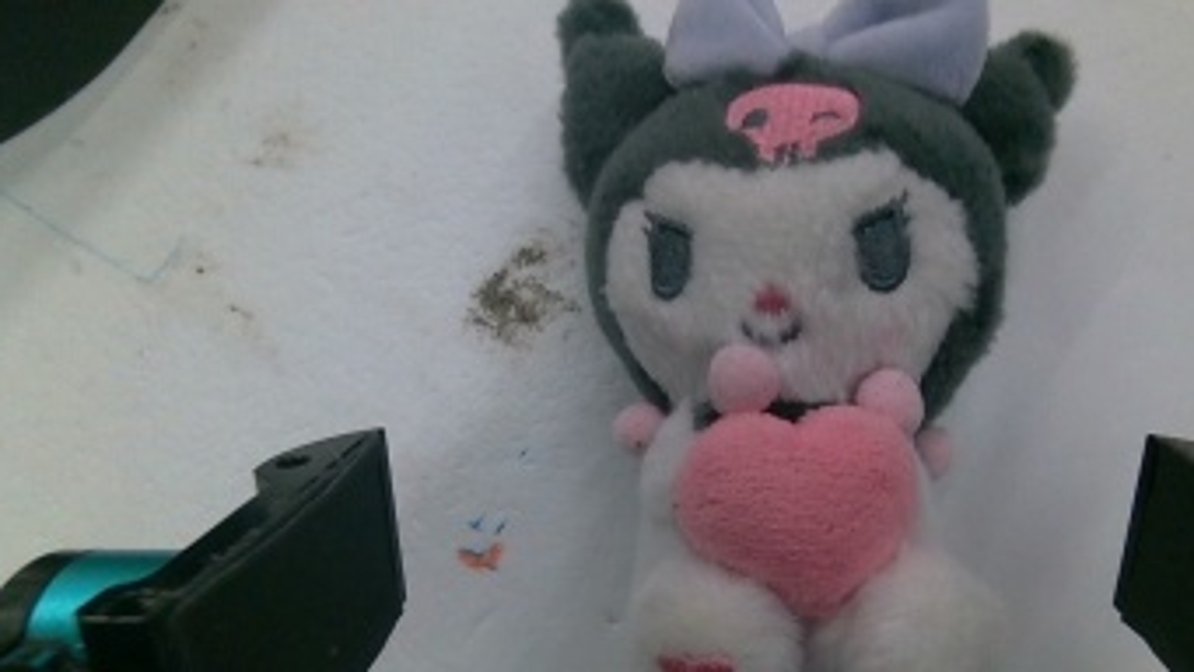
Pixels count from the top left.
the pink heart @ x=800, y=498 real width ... 3 cm.
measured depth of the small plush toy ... 10 cm.
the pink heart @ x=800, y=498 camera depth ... 9 cm.
